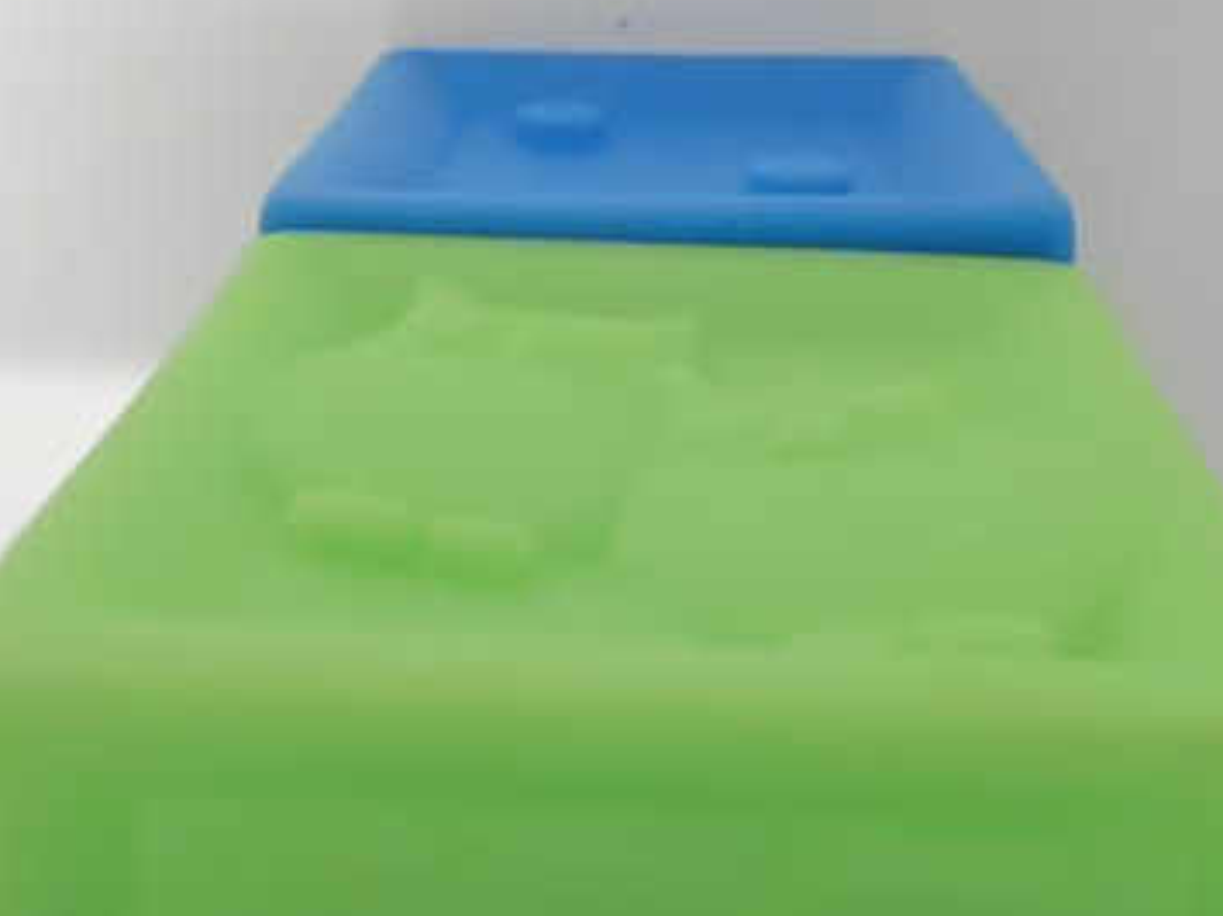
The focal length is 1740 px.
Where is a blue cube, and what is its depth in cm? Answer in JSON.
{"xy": [611, 146], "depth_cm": 13.6}
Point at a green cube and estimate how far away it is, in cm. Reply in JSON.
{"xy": [552, 659], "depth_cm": 7.3}
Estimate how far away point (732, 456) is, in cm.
8.9
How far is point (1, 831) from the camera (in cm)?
7.4
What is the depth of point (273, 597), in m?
0.078
